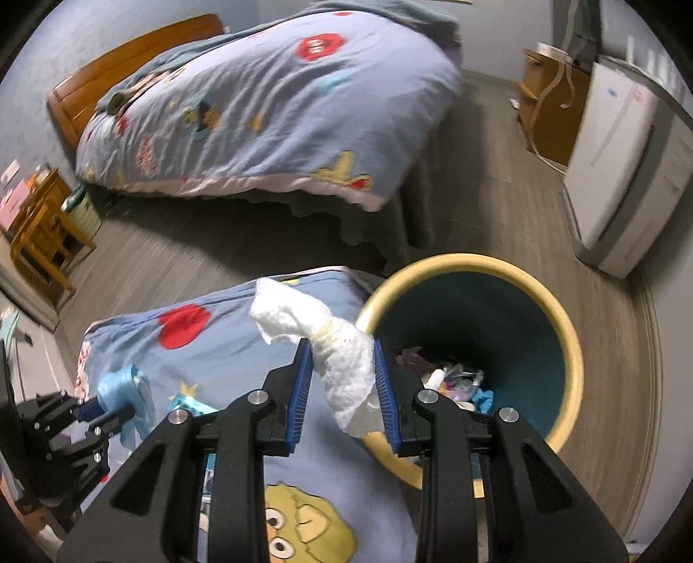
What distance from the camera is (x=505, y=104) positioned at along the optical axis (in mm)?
1299

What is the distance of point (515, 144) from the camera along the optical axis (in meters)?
0.936

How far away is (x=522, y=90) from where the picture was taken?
85.9 cm

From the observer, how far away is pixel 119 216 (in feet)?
3.389

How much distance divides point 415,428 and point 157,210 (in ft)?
4.166

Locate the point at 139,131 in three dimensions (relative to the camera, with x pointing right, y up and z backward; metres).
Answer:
(-0.648, 0.485, -0.554)

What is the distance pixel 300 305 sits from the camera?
13.8 cm

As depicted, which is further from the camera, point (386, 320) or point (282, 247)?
point (282, 247)

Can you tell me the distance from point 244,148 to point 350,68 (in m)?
0.255

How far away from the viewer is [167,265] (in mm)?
739

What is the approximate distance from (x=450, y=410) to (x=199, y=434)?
0.076 m

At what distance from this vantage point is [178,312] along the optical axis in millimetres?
318

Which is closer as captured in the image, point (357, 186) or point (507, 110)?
point (357, 186)

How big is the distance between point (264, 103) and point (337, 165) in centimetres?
22.3

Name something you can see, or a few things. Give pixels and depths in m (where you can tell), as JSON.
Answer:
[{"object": "mask", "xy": [112, 390]}, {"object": "crumpled white paper tissue", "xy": [341, 347], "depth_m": 0.119}, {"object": "white appliance", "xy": [615, 173]}, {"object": "wooden cabinet", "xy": [550, 117]}]

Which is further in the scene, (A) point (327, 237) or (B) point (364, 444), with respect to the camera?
(A) point (327, 237)

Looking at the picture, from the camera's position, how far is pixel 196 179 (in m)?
0.541

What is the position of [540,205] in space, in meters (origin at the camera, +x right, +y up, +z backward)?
(0.672, 0.267, -0.696)
